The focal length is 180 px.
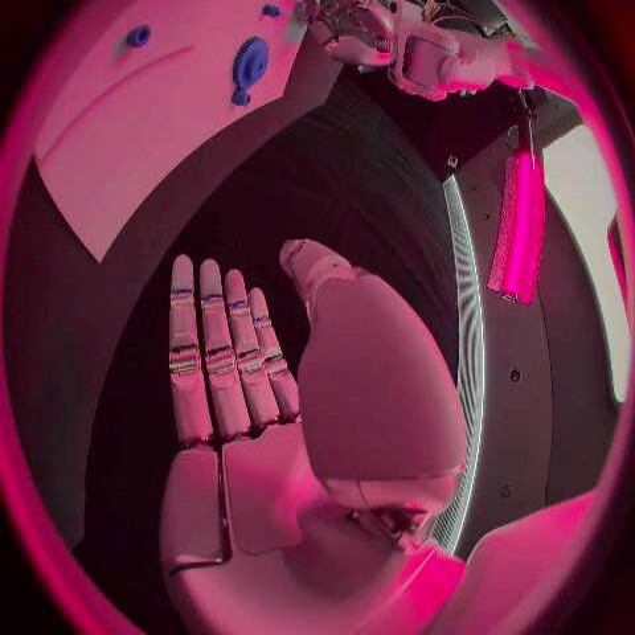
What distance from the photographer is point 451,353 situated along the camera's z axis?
1304 mm

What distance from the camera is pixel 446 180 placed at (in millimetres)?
2109

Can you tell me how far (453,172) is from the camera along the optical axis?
6.386 ft

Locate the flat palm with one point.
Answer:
(265, 491)

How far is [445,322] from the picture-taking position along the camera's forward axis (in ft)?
4.231

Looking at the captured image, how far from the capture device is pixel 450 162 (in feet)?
6.049
